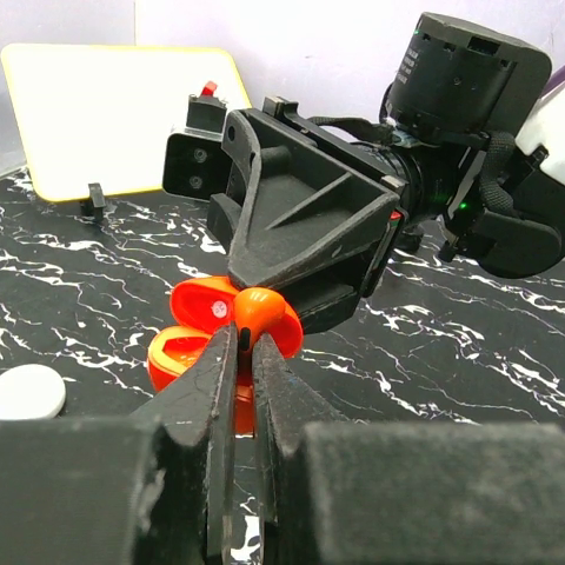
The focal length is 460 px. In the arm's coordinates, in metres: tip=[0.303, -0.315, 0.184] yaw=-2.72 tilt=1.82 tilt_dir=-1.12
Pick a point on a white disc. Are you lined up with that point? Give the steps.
White disc: at (30, 391)
Spot straight below the gripper: (244, 344)
Offset right in the image ≈ -0.130 m
Offset up in the image ≈ 0.099 m (measured in the arm's xy plane; from this camera angle, the point appears below the landing spot)
Image right, in the arm's axes = (cos(yaw), sin(yaw)) = (cos(-2.72), sin(-2.72)) = (-0.912, -0.409)
Image up, in the arm's axes = (-sin(yaw), cos(yaw)) = (0.409, -0.912)
Move = offset right × image right + offset up × image up = -0.130 × (-0.912, -0.409) + 0.099 × (0.409, -0.912) = (0.159, -0.037) m
Target = tip + move = (0.303, -0.315) + (0.159, -0.037) = (0.462, -0.352) m
Distance to move = √(0.159² + (-0.037)²) = 0.163 m
Lined up (within 0.02 m)? 0.163 ≥ 0.02, so no
